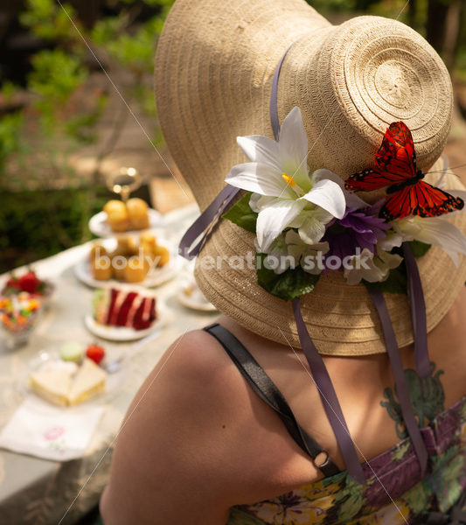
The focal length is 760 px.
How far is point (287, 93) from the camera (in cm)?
77.8
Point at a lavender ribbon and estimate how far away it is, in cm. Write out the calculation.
Position in the image: (227, 191)
Opposite edges: (187, 259), (292, 44)
Size in the image = sqrt((292 - 187)**2 + (259 - 44)**2) = 239 px
True size ~ 27.0 cm
Distance = focal length * true size / size in the image = 760 * 27.0 / 239 = 85.9 cm
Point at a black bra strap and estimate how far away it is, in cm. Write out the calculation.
Position in the image: (270, 395)
Opposite edges: (214, 325), (333, 473)
Size in the image = sqrt((333 - 214)**2 + (473 - 325)**2) = 190 px
True size ~ 19.4 cm
Distance = focal length * true size / size in the image = 760 * 19.4 / 190 = 77.6 cm
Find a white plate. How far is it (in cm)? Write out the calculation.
Position in the image: (147, 283)
Opposite edges: (74, 274), (181, 266)
Size in the image = sqrt((181 - 74)**2 + (274 - 266)**2) = 107 px
True size ~ 21.7 cm
Distance = focal length * true size / size in the image = 760 * 21.7 / 107 = 154.1 cm
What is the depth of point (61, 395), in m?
1.169
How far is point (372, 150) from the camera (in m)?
0.742
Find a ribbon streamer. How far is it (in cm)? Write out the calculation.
Position in the image: (400, 380)
Opposite edges: (374, 290), (423, 476)
Size in the image = sqrt((423 - 374)**2 + (476 - 290)**2) = 192 px
True size ~ 20.8 cm
Distance = focal length * true size / size in the image = 760 * 20.8 / 192 = 82.3 cm
